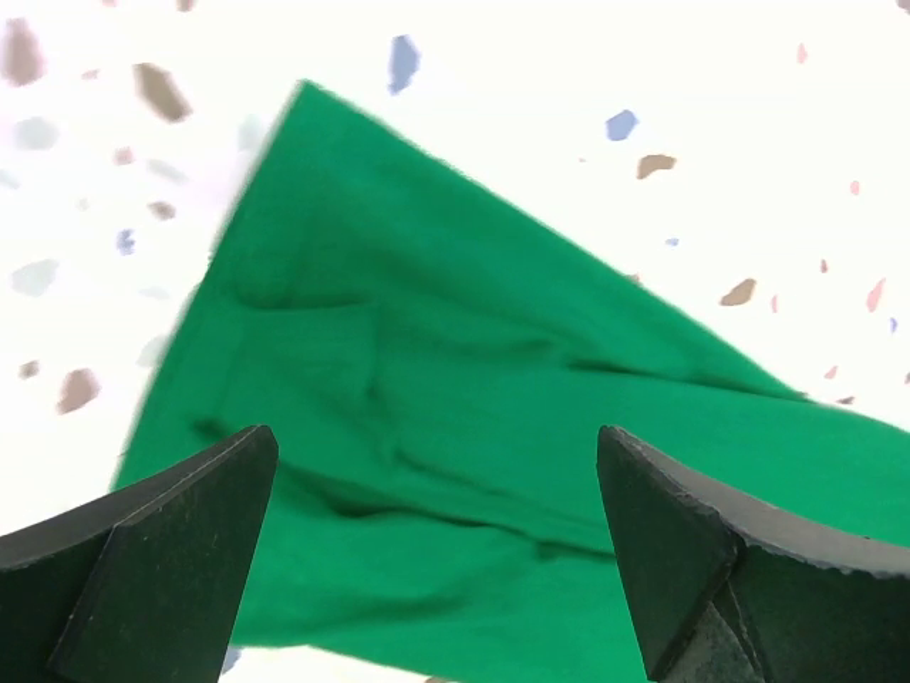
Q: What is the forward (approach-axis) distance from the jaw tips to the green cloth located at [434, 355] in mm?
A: The green cloth is 72 millimetres ahead.
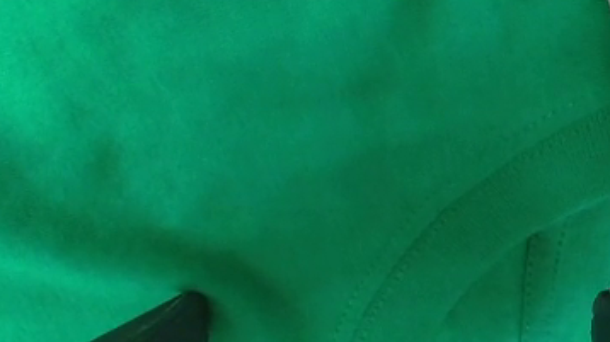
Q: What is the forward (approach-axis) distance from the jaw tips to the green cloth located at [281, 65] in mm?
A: The green cloth located at [281, 65] is 31 millimetres ahead.
